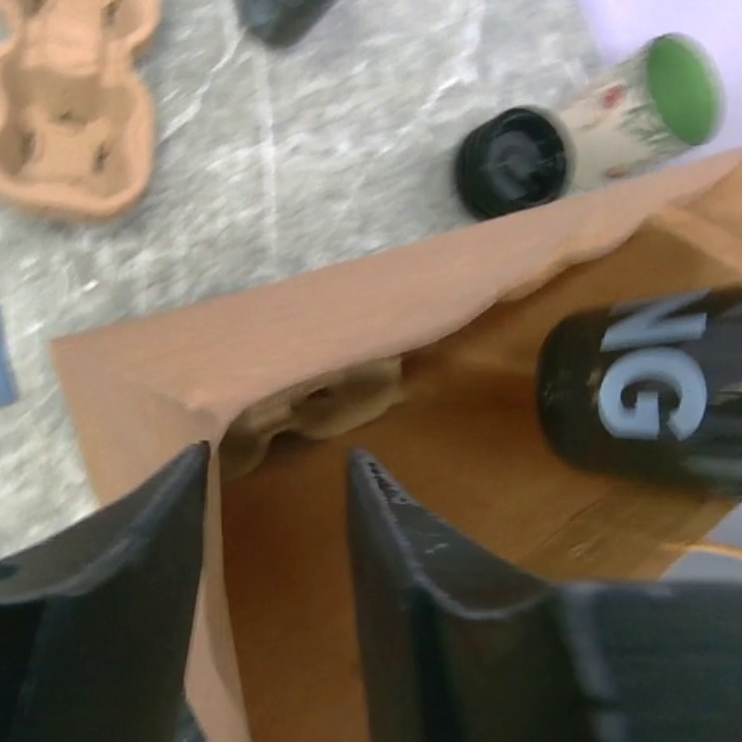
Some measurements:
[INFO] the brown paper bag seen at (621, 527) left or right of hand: right
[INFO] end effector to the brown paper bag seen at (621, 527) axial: 28 millimetres
